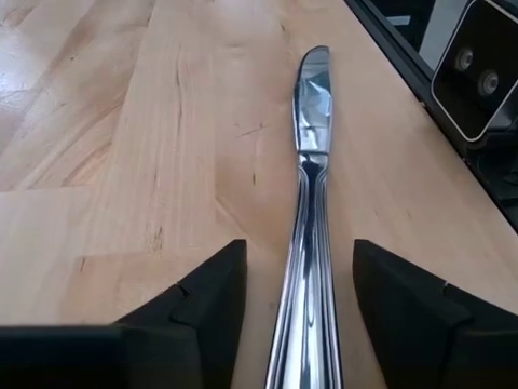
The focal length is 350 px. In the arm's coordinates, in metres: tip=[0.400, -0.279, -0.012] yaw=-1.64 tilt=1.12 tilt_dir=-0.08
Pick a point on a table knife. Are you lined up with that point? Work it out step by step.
Table knife: pixel (307, 216)
Going straight down, the gripper lands at: (301, 258)
Error right in the picture ~ 0.001 m
Error up in the picture ~ 0.003 m
Picture right, in the arm's axes = (cos(yaw), sin(yaw)) = (cos(-1.64), sin(-1.64)) = (-0.069, -0.998)
Picture up, in the arm's axes = (-sin(yaw), cos(yaw)) = (0.998, -0.069)
Move = error right * picture right + error up * picture up = 0.001 * (-0.069, -0.998) + 0.003 * (0.998, -0.069) = (0.003, -0.001) m
Target = tip + move = (0.400, -0.279) + (0.003, -0.001) = (0.403, -0.280) m
Distance to move = sqrt(0.003**2 + (-0.001)**2) = 0.003 m
Lined up (within 0.02 m)? 0.003 < 0.02, so yes
